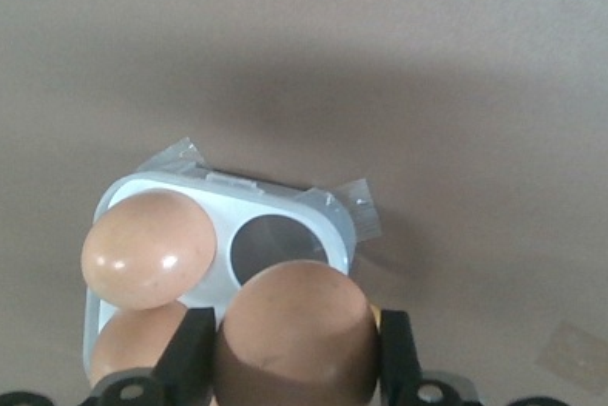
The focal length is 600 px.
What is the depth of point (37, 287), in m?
0.287
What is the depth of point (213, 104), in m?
0.256
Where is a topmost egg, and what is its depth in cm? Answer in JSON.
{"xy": [148, 247], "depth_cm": 21.3}
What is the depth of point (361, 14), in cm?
23.9
